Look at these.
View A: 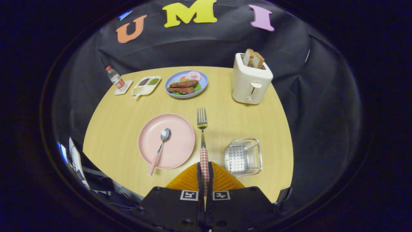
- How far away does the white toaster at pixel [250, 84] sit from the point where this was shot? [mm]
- 313 mm.
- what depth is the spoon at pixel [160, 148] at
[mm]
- 295 mm.
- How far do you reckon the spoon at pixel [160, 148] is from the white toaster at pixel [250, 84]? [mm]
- 384 mm.
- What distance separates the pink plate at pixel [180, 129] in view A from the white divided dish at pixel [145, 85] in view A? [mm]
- 360 mm.
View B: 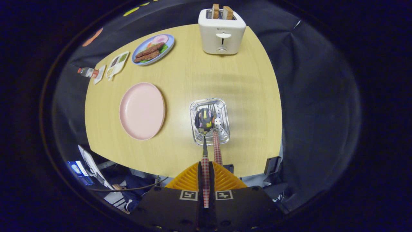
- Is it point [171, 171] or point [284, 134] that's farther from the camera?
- Point [284, 134].
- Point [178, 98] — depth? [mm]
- 312 mm.
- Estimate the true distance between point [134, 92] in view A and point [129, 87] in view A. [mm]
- 138 mm.
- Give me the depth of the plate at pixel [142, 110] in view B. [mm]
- 309 mm.
